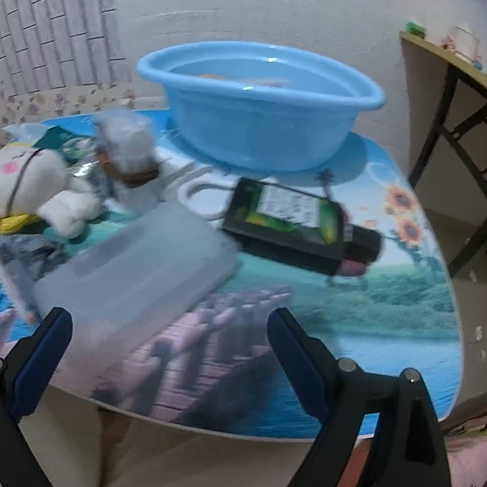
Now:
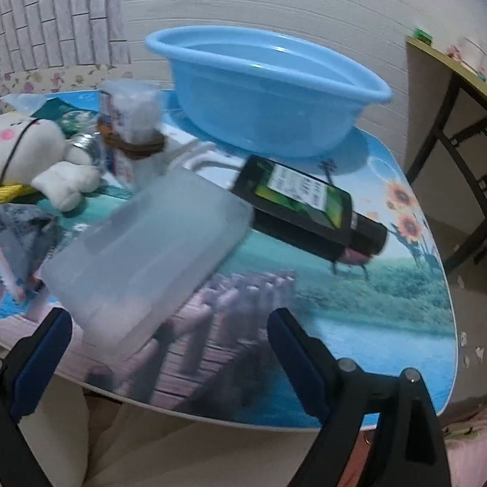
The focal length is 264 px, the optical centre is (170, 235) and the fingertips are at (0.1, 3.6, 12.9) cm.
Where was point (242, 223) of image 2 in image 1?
[231, 251]
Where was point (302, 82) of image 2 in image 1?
[289, 100]
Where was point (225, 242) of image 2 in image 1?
[215, 267]
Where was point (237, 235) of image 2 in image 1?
[228, 261]
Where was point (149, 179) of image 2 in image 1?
[147, 205]
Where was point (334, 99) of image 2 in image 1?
[324, 111]
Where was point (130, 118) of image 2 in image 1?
[124, 148]
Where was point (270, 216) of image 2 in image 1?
[260, 241]
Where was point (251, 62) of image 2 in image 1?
[236, 85]
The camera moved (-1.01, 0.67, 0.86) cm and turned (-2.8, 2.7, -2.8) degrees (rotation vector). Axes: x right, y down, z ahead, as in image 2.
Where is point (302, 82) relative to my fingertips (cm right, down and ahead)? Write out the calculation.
Same point in image 1: (289, 100)
Lens distortion: too large to triangulate
Estimated depth ≈ 12.9 cm
Right of the camera ≈ 8.2 cm
Down from the camera ≈ -9.5 cm
From the fingertips = (right, down, depth) − fingertips = (8.2, -9.5, 12.9) − (0.1, 3.6, 12.9) = (8.1, -13.1, 0.0) cm
Between the fingers? no
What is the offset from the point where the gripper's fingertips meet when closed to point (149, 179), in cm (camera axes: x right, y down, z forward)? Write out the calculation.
Same point in image 1: (147, 205)
Lens distortion: small
Without the rotation = (147, 205) rotated by (2.8, -2.7, 2.8) degrees = (136, 190)
Shift in x = 136 − 149 = -13 px
Pixels from centre = 136 − 170 = -34 px
Depth = (focal length × move right − pixels from centre × move ahead) / shift = (264 × (-1.01) − (-34) × 0.86) / (-13) = (-266.64 − (-29.24)) / (-13) = -237.4 / (-13) = 18.3 cm
Right of the camera = (x − centre x) × depth / focal length = (149 − 170) × 18.3 / 264 = -1.5 cm
Down from the camera = (y − centre y) × depth / focal length = (179 − 235) × 18.3 / 264 = -3.9 cm
From the fingertips = (right, down, depth) − fingertips = (-1.5, -3.9, 18.3) − (0.1, 3.6, 12.9) = (-1.6, -7.5, 5.4) cm
Between the fingers? no
